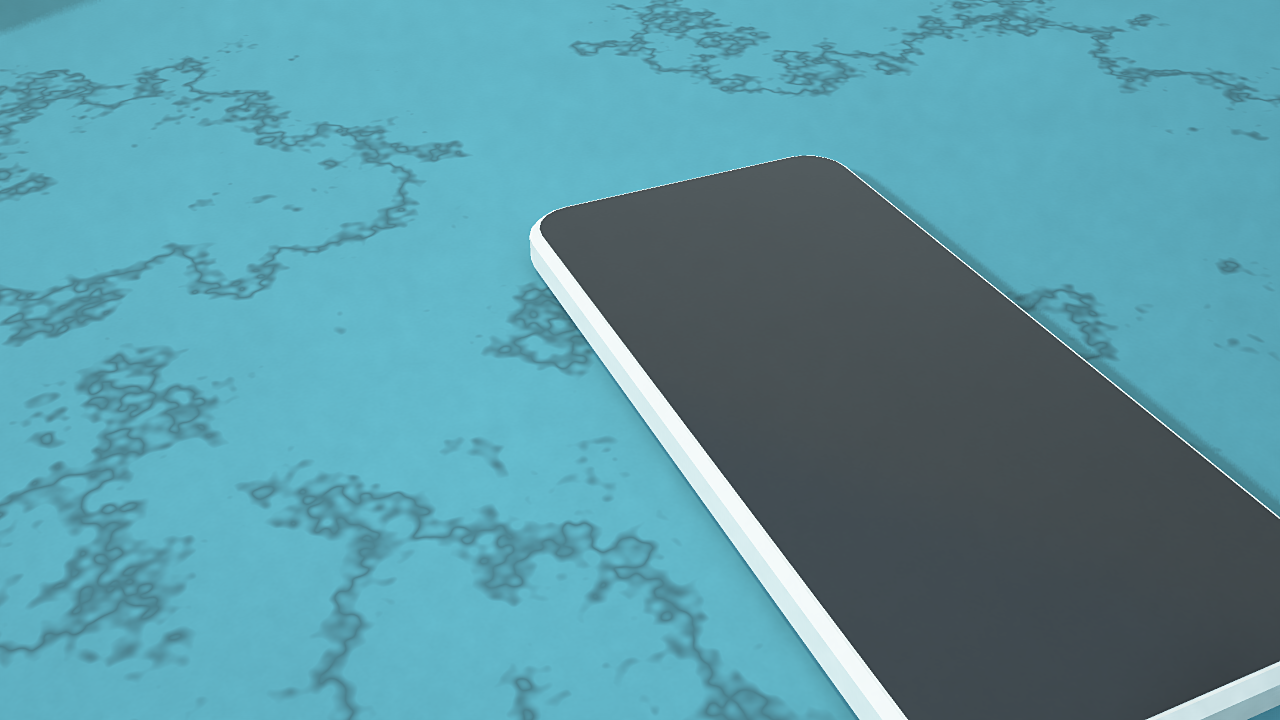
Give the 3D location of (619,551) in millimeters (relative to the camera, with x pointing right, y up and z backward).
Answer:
(-3, -28, -187)

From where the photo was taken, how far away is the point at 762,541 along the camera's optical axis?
7.01 inches

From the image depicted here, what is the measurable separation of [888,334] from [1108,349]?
0.043 metres

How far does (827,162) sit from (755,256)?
0.042m

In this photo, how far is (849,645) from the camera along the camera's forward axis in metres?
0.162

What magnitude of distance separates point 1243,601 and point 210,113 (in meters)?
0.248

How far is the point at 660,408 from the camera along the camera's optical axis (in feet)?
0.664

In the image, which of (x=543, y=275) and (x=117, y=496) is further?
(x=543, y=275)

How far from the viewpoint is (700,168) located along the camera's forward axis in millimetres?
283

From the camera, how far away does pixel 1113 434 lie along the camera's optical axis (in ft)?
0.641

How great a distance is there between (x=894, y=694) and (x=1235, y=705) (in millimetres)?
42

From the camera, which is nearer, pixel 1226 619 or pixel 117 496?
pixel 1226 619

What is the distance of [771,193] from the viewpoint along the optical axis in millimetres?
257

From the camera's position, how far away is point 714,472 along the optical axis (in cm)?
18.9

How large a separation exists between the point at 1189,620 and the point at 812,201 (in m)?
0.117

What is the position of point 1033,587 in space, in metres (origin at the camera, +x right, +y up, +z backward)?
(0.053, -0.030, -0.170)

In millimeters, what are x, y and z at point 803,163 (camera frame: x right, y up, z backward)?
(34, 41, -267)

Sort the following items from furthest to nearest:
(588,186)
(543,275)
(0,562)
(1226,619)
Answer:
(588,186)
(543,275)
(0,562)
(1226,619)

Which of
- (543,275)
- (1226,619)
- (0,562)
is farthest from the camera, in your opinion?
(543,275)

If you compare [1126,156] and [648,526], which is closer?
[648,526]

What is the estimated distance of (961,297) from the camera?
226 millimetres

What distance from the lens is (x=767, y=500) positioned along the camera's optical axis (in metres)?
0.184

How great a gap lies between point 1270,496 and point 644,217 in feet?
0.396
